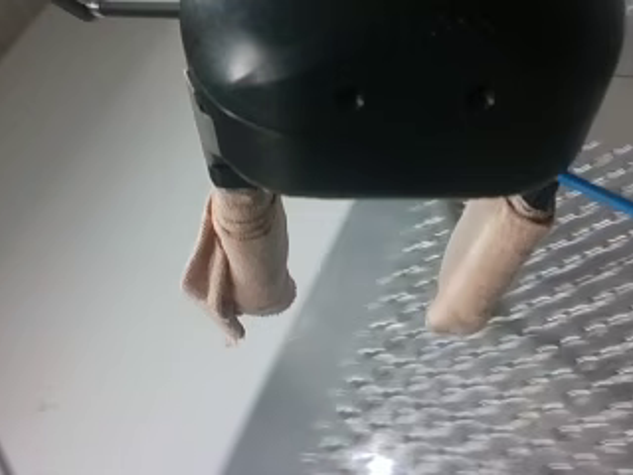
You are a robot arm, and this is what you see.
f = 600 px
depth to the point at <483, 353> = 0.336 meters
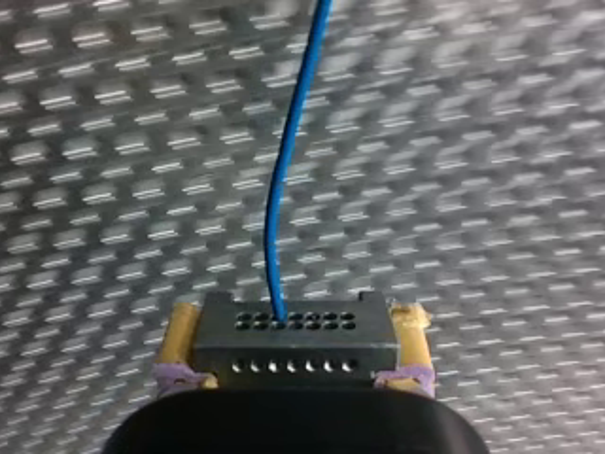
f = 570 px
depth to the connector located at <293, 350> = 0.113 meters
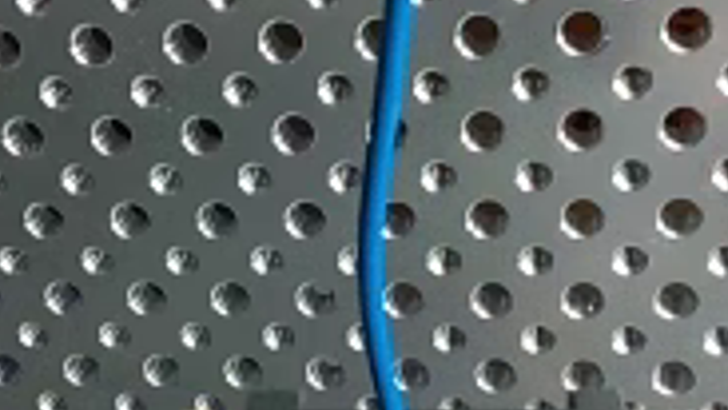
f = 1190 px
depth to the point at <423, 85> = 0.246 meters
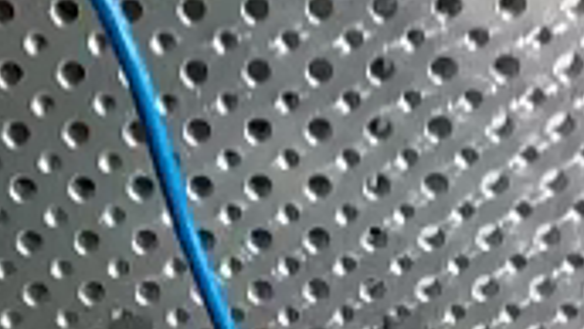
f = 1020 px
depth to the point at <558, 130> = 0.346 meters
